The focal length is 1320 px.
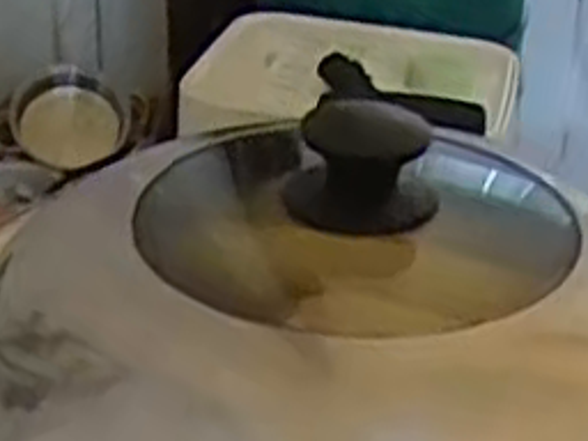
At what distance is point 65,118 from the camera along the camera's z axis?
45.28 inches

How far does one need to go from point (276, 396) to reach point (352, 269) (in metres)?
0.119

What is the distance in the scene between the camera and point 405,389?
0.474 meters

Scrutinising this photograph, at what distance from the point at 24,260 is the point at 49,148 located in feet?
2.014

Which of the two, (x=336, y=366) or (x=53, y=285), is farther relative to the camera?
(x=53, y=285)

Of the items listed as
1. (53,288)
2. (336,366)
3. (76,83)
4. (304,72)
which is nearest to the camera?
(336,366)

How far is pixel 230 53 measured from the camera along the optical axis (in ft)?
2.987

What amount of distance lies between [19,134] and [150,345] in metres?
0.705

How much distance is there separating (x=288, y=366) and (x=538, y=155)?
122.0cm

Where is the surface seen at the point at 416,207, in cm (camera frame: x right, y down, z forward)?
(4.7, -0.5, 50.6)

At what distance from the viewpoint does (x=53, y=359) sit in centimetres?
51.3

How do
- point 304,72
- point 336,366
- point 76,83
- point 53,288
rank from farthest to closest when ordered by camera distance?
point 76,83
point 304,72
point 53,288
point 336,366

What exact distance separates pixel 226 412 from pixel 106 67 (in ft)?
3.271

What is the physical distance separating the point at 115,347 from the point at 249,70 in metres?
0.432

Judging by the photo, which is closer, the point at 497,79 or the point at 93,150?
the point at 497,79

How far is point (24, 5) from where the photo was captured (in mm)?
1395

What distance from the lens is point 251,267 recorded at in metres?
0.616

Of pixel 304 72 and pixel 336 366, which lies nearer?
pixel 336 366

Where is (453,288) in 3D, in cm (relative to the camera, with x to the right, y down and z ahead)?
(7.0, 3.0, 57.6)

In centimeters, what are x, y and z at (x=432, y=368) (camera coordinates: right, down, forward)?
(5.0, 5.3, 47.6)

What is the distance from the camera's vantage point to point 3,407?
0.517 metres

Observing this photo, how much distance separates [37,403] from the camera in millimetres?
510

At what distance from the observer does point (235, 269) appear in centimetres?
61.5
